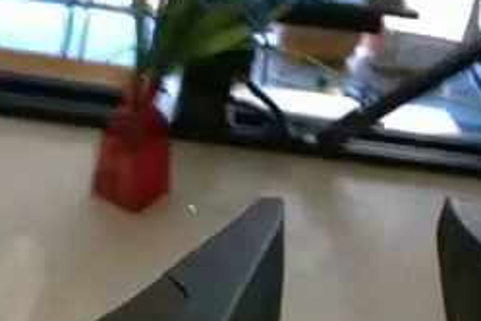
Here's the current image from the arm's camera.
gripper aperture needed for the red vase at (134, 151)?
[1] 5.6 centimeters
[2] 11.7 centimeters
1

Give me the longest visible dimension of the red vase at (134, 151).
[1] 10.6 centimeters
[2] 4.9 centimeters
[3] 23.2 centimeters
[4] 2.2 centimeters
1

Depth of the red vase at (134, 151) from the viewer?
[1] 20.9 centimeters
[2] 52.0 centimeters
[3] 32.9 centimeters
2

